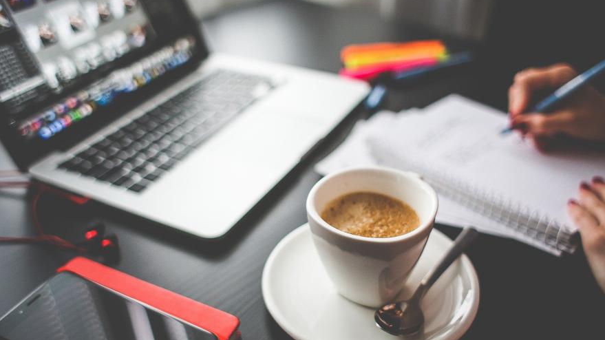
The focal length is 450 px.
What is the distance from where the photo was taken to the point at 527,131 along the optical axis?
0.69 metres

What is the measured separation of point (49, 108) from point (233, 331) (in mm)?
463

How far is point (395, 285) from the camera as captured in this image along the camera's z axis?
0.42m

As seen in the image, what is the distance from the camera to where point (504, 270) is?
1.61ft

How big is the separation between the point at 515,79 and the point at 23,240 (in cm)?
77

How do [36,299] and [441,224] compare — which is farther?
[441,224]

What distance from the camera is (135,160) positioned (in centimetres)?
64

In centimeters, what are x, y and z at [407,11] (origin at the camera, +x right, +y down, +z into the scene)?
(38, -57, 165)

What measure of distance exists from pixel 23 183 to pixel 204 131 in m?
0.27

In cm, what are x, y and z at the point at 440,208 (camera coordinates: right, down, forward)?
(17, 5, 57)

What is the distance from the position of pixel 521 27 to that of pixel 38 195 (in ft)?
4.09

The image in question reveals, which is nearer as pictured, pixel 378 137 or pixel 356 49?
pixel 378 137

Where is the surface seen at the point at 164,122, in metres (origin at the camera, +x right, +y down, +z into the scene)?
(-0.22, -0.08, 0.72)

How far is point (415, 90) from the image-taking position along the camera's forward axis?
0.86 metres

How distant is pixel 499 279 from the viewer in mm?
482

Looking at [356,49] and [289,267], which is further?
[356,49]

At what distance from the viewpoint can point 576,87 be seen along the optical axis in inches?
26.1

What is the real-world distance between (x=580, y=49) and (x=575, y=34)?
0.14 ft

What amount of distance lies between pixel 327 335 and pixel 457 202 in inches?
10.5

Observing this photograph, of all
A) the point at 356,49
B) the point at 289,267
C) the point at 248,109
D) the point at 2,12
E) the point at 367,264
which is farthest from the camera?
the point at 356,49

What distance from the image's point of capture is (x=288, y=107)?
781 mm

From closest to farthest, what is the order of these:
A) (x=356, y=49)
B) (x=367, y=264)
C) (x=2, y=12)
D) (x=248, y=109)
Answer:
(x=367, y=264) → (x=2, y=12) → (x=248, y=109) → (x=356, y=49)

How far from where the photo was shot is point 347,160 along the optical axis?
67cm
